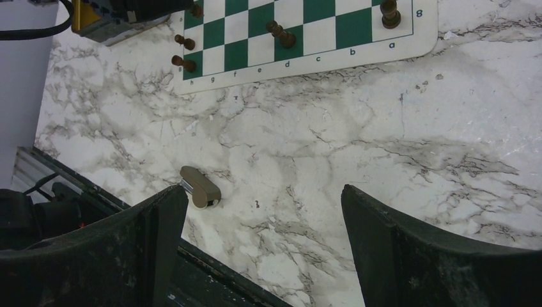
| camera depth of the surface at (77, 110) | 0.53 m |
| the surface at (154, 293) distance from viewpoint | 0.11 m |
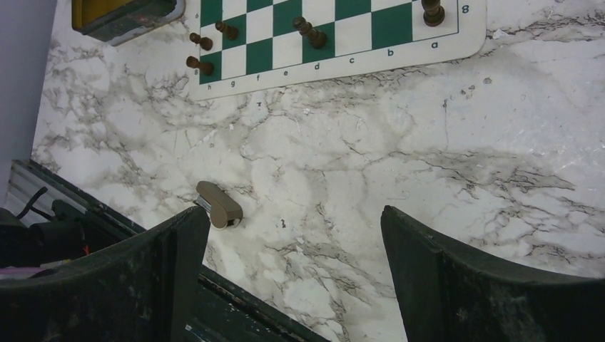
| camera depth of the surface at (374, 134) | 0.29 m |
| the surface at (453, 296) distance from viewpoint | 0.08 m |
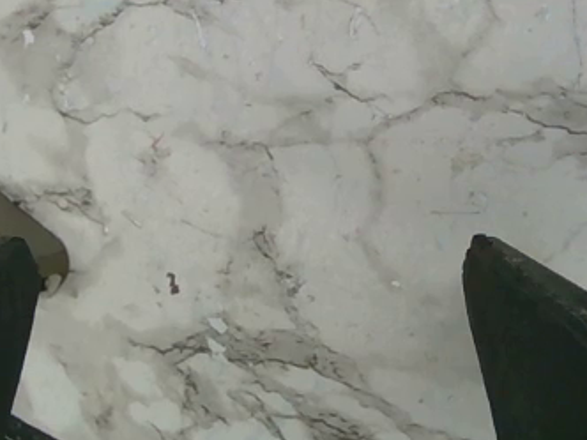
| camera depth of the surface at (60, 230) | 0.35 m |
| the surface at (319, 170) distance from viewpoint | 0.29 m |
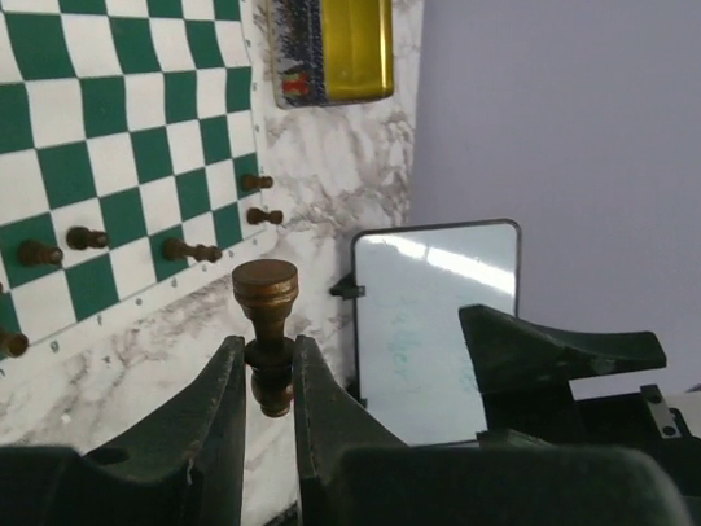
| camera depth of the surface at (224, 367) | 0.11 m |
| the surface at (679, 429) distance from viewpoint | 0.31 m |
